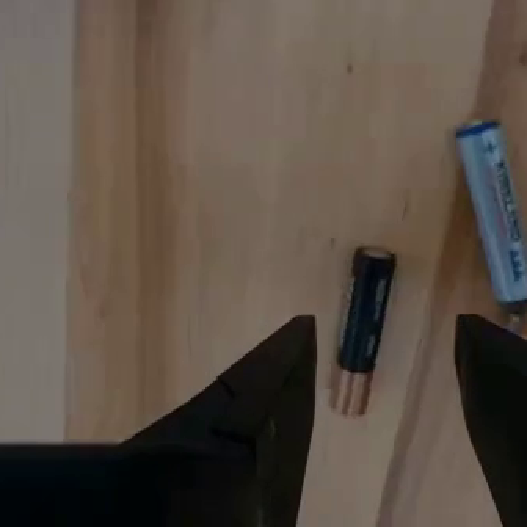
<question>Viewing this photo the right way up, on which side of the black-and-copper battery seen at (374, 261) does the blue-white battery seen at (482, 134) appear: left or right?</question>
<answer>right</answer>
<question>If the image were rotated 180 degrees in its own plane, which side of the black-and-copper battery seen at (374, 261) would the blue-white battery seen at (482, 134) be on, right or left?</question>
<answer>left</answer>
